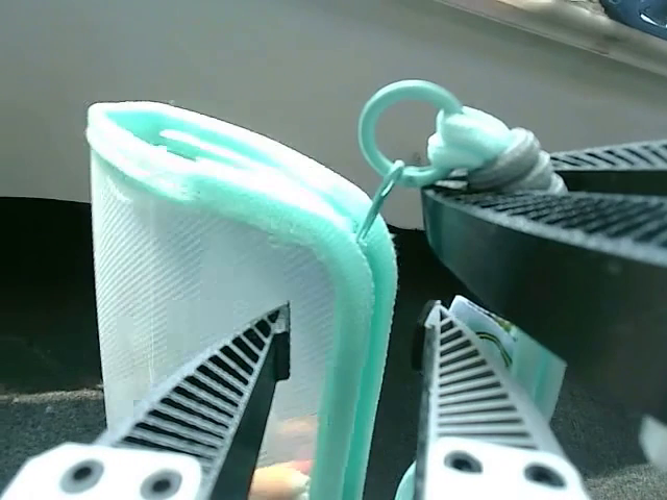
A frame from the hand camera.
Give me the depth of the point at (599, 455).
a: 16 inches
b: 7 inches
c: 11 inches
a: 16 inches

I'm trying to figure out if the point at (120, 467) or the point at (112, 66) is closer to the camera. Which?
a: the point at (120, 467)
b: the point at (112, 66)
a: the point at (120, 467)

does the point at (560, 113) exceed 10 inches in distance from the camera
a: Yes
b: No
a: Yes

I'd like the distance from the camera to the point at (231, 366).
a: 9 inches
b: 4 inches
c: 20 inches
b: 4 inches

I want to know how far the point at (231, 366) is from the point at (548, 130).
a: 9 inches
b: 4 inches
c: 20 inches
c: 20 inches

